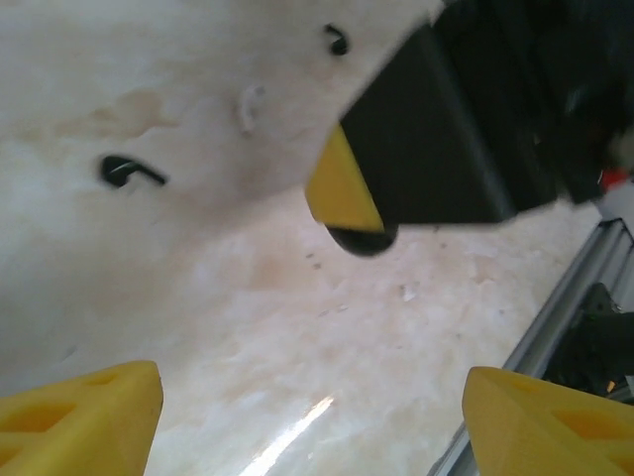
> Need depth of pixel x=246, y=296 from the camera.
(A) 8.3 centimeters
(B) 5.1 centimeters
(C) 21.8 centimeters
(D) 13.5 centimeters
C
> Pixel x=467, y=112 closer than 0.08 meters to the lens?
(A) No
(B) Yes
A
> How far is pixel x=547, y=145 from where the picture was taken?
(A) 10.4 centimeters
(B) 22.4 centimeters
A
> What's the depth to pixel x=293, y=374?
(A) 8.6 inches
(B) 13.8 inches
A
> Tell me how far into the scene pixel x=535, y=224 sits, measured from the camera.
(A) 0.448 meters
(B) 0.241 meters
A
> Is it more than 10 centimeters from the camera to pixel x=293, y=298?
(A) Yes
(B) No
A
